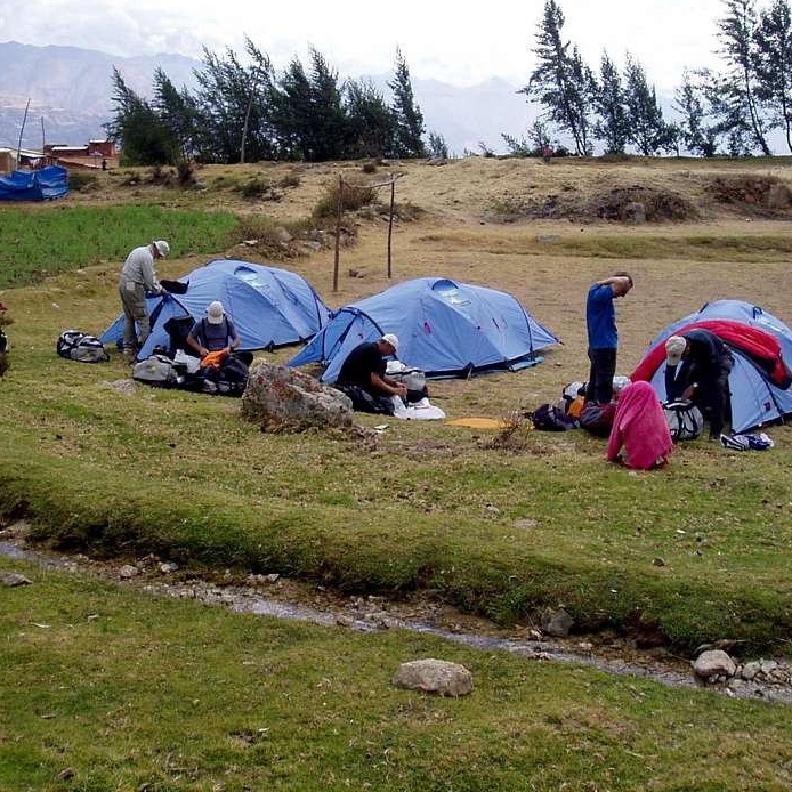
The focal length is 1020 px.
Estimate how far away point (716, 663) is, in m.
6.379
